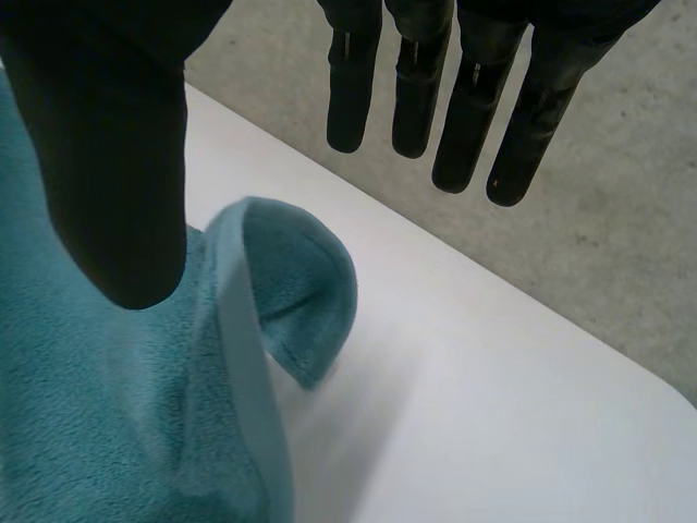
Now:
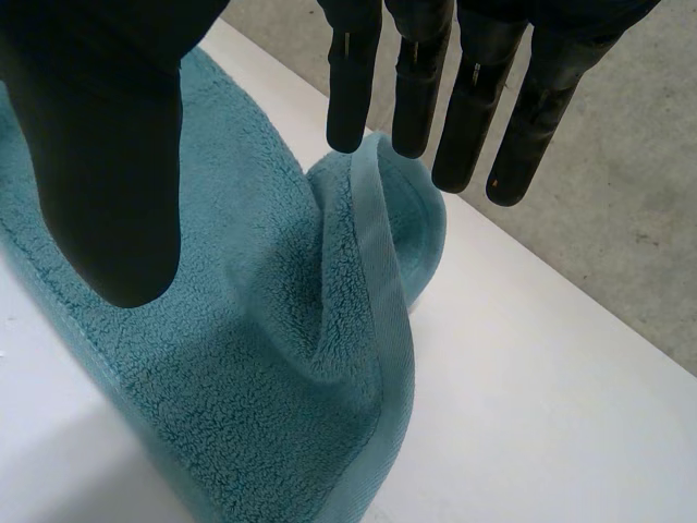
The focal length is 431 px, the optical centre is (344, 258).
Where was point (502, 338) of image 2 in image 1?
[447, 368]
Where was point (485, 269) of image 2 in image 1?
[428, 293]
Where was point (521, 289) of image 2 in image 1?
[467, 308]
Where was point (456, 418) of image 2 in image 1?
[394, 476]
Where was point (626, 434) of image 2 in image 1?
[578, 453]
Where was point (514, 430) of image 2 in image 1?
[458, 476]
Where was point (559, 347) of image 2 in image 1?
[508, 366]
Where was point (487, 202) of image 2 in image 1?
[429, 218]
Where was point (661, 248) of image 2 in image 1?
[600, 249]
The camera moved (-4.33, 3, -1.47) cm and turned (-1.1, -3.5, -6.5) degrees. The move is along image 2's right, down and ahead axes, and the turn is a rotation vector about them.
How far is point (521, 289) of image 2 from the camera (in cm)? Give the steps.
Match in image 1: (467, 308)
Lens distortion: small
With the camera's turn undone = (467, 308) rotated by (1.1, 3.5, 6.5) degrees = (489, 316)
Shift in x = 489 - 521 = -32 px
Pixels from centre = 489 - 344 = 145 px
Depth = (focal length * move right - pixels from centre * move ahead) / shift = (431 * (-4.33) - 145 * (-1.47)) / (-32) = (-1866.23 - (-213.15)) / (-32) = -1653.08 / (-32) = 51.7 cm
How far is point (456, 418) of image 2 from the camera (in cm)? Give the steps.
Match in image 1: (394, 476)
Lens distortion: small
With the camera's turn undone = (394, 476) rotated by (1.1, 3.5, 6.5) degrees = (396, 473)
Shift in x = 396 - 456 = -60 px
Pixels from centre = 396 - 344 = 52 px
Depth = (focal length * move right - pixels from centre * move ahead) / shift = (431 * (-4.33) - 52 * (-1.47)) / (-60) = (-1866.23 - (-76.44)) / (-60) = -1789.79 / (-60) = 29.8 cm
